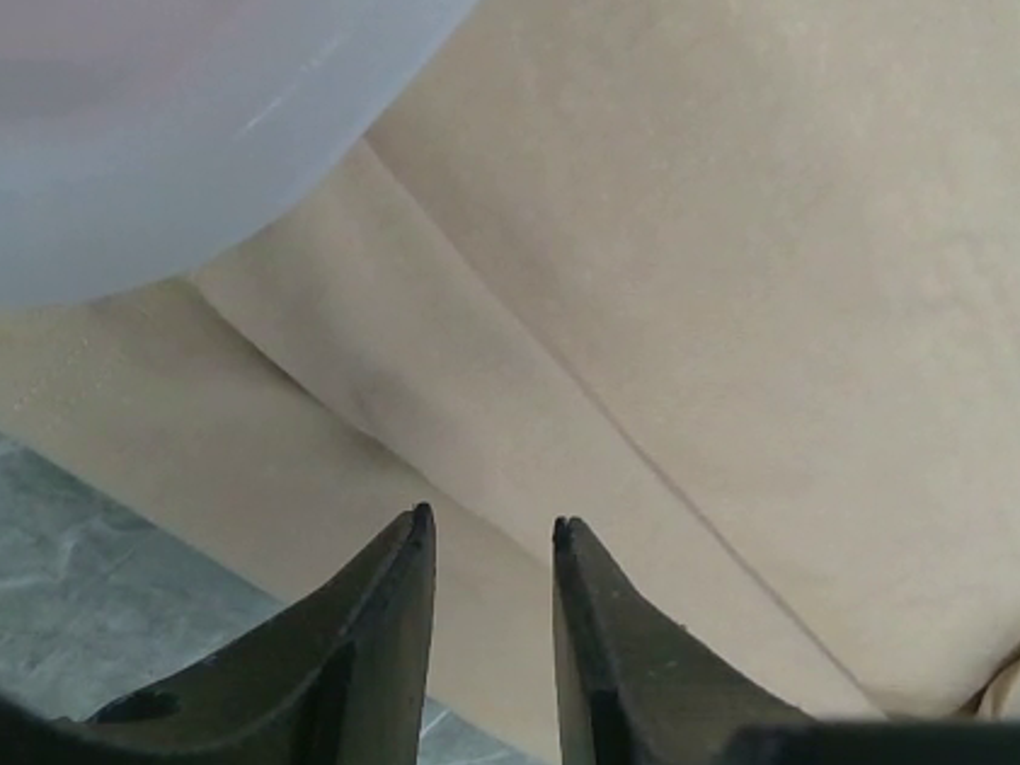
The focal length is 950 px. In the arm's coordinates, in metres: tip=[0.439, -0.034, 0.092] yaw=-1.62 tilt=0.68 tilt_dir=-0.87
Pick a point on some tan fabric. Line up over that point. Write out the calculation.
Tan fabric: at (793, 245)
Where the gripper would land: (324, 371)
Offset right in the picture ≈ 0.134 m
Offset up in the picture ≈ 0.014 m
Picture right, in the arm's axes = (cos(yaw), sin(yaw)) = (cos(-1.62), sin(-1.62)) = (-0.049, -0.999)
Picture up, in the arm's axes = (-sin(yaw), cos(yaw)) = (0.999, -0.049)
Move = offset right × picture right + offset up × picture up = 0.134 × (-0.049, -0.999) + 0.014 × (0.999, -0.049) = (0.007, -0.135) m
Goal = tip + move = (0.439, -0.034) + (0.007, -0.135) = (0.446, -0.169) m
Length of the move = √(0.007² + (-0.135)²) = 0.135 m
Lined up already (within 0.02 m)? 0.135 ≥ 0.02, so no
